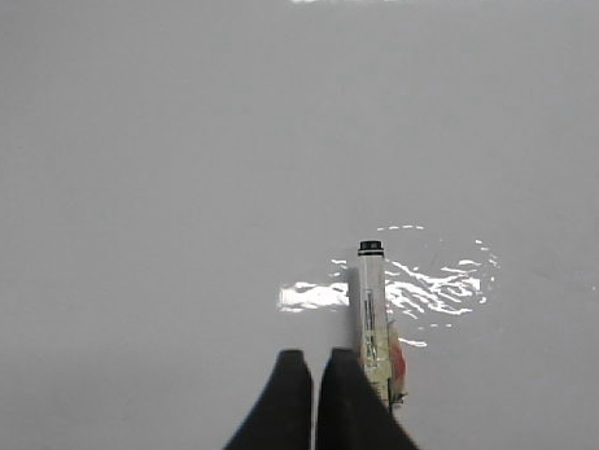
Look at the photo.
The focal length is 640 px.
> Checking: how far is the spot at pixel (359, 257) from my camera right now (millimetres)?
375 millimetres
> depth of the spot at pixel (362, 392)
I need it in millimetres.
97 millimetres
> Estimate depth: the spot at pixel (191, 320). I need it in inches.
15.0 inches
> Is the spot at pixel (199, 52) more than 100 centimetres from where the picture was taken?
nope
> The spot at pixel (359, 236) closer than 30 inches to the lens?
yep
